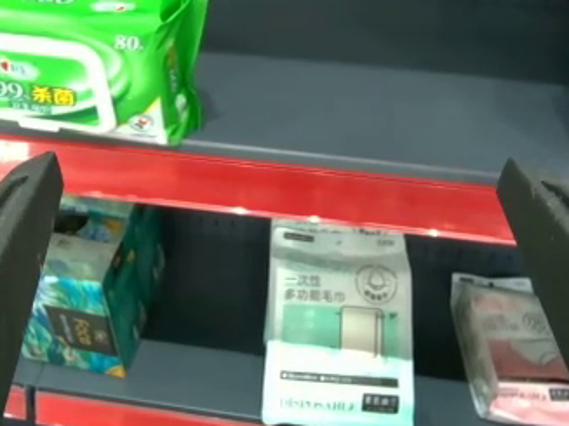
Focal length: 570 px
Give the depth of the surface at (223, 225) relative to the camera. A rough figure will do. Spell it out.

eighty-one centimetres

How far does the camera sit from the surface at (380, 155)? A rough figure will do. Spell it out.

thirty-nine centimetres

Is the separation between the surface at (383, 266) and the camera under 200 centimetres? Yes or no?

yes

